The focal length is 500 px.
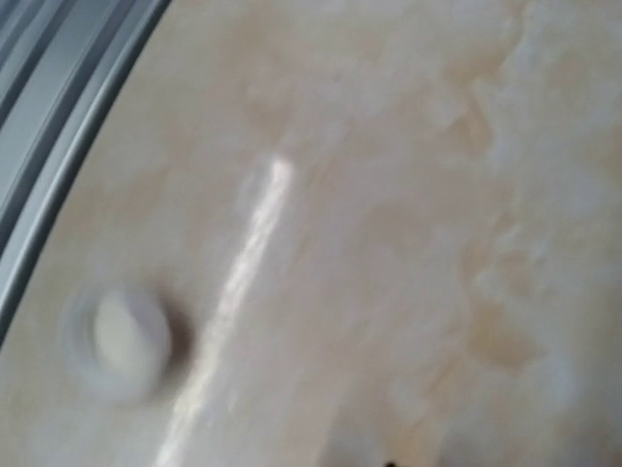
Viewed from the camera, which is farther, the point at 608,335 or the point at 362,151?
the point at 362,151

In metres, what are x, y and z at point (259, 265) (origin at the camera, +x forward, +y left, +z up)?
(0.139, 0.013, -0.009)

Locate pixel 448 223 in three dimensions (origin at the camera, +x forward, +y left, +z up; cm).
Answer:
(13.4, -3.9, 0.3)

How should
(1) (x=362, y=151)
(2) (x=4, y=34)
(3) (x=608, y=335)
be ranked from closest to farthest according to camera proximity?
(3) (x=608, y=335) < (1) (x=362, y=151) < (2) (x=4, y=34)

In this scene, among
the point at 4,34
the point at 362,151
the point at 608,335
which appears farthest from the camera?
the point at 4,34

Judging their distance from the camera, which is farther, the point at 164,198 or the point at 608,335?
the point at 164,198

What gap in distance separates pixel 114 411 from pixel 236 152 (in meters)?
0.085

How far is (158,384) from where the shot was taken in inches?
5.25

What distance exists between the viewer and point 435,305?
0.421 feet

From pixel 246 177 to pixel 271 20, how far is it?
0.195 ft

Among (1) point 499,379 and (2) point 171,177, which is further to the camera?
(2) point 171,177

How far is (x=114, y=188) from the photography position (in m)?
0.154

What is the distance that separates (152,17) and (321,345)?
13.5 centimetres

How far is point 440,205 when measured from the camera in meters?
0.136

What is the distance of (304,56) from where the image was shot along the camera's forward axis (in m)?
0.157

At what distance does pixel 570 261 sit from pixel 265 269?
0.084m

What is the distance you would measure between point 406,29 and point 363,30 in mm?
14

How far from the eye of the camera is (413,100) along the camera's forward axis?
14.7 centimetres

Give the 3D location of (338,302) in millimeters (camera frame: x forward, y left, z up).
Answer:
(133, -9, -18)

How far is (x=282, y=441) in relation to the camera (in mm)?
124

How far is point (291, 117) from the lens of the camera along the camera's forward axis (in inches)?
5.96

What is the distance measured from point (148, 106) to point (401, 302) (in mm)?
105

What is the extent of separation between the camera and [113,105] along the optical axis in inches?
6.47
